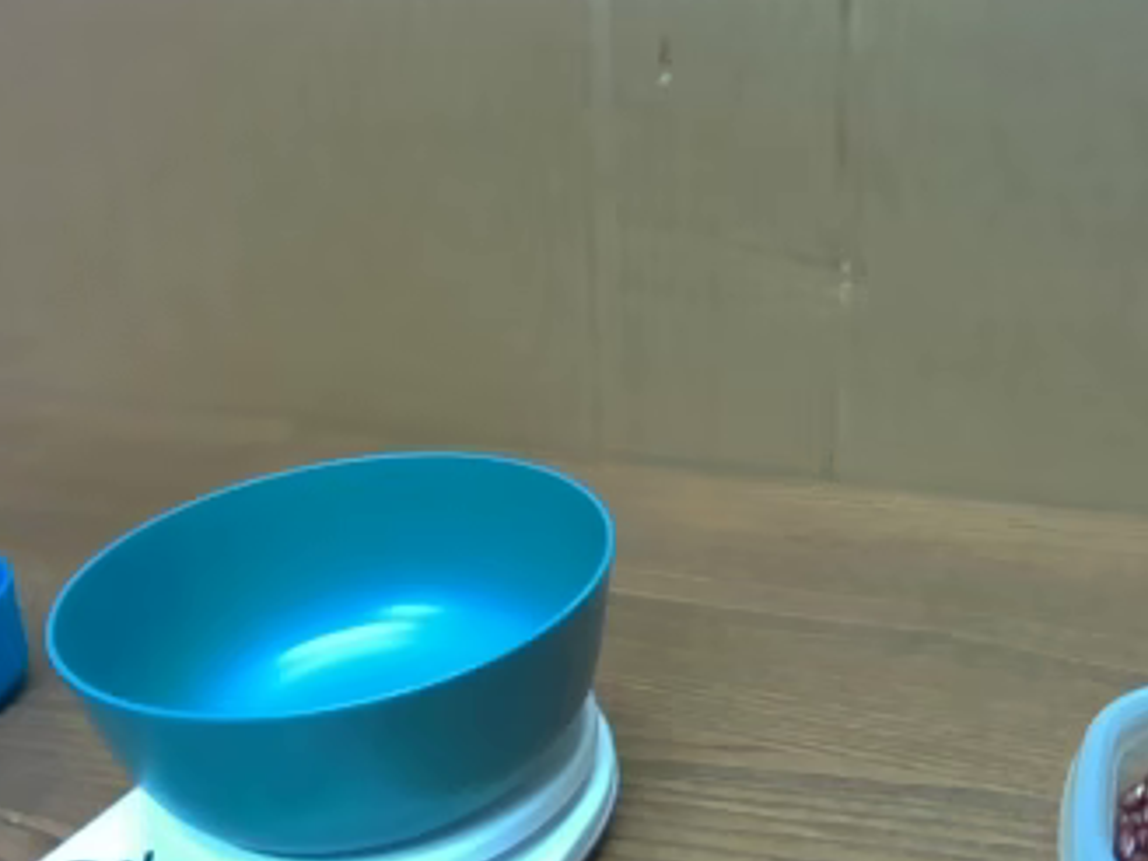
Is the bowl at x=327, y=638 narrow enough to go between the gripper's fingers at their full opening of 30cm?
(a) Yes
(b) No
a
Tell me: right or left, which way does the bowl at x=327, y=638 have to move to be centred across the width of the photo?
(a) left
(b) right
b
